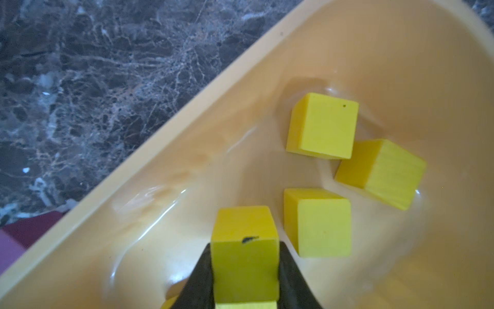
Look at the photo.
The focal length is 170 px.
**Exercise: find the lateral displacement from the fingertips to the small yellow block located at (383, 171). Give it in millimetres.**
75 mm right

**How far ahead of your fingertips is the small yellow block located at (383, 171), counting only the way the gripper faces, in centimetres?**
1.9 cm

